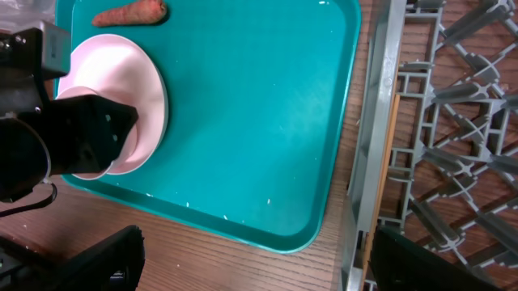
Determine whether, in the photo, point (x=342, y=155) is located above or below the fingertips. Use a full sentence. In the photo, point (x=342, y=155) is above the fingertips.
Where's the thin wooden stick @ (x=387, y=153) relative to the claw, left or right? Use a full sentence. The thin wooden stick @ (x=387, y=153) is positioned to the gripper's right.
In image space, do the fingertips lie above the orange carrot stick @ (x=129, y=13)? No.
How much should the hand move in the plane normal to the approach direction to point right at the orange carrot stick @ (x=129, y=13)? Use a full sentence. To line the gripper up with the orange carrot stick @ (x=129, y=13), it should move 15.8 centimetres left and 8.5 centimetres up.
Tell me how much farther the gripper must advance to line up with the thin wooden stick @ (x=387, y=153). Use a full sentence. Along where the gripper points, the separation between its tips and the thin wooden stick @ (x=387, y=153) is 9.6 centimetres.
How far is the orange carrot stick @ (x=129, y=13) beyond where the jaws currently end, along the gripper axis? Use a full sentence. The forward distance from the fingertips along the approach axis to the orange carrot stick @ (x=129, y=13) is 28.6 centimetres.
